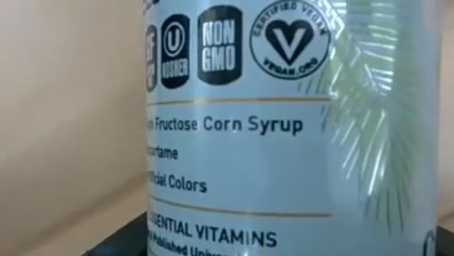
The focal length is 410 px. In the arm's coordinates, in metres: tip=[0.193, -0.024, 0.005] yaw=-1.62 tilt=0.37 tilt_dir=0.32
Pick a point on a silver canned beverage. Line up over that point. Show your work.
Silver canned beverage: at (294, 5)
Spot straight below the gripper: (278, 220)
Error right in the image ≈ 0.005 m
Error up in the image ≈ 0.040 m
Image right, in the arm's axes = (cos(yaw), sin(yaw)) = (cos(-1.62), sin(-1.62)) = (-0.049, -0.999)
Image up, in the arm's axes = (-sin(yaw), cos(yaw)) = (0.999, -0.049)
Move = error right × image right + error up × image up = 0.005 × (-0.049, -0.999) + 0.040 × (0.999, -0.049) = (0.040, -0.007) m
Goal = tip + move = (0.193, -0.024) + (0.040, -0.007) = (0.233, -0.031) m
Distance to move = √(0.040² + (-0.007)²) = 0.041 m
Already lined up (within 0.02 m)? 0.041 ≥ 0.02, so no
